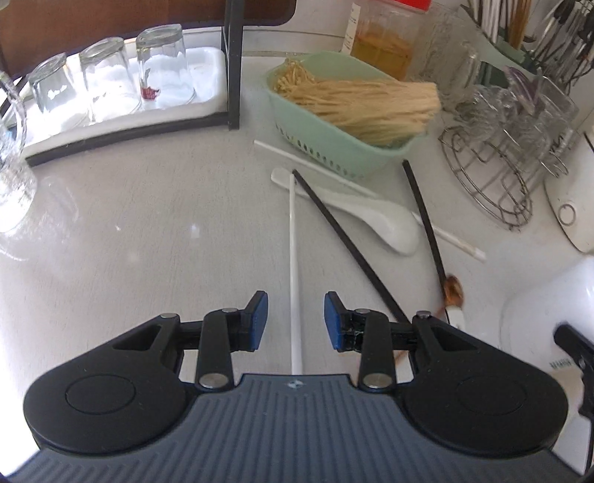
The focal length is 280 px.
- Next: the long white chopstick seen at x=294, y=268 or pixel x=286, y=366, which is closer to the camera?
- pixel x=286, y=366
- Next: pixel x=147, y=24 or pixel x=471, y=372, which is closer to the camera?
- pixel x=471, y=372
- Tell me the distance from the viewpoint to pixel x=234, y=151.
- 240 mm
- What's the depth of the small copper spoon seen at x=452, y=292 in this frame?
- 195 mm
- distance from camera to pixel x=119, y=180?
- 207 mm
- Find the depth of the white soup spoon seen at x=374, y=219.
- 215 mm
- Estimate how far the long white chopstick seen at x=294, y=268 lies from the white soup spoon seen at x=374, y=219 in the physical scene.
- 75 mm
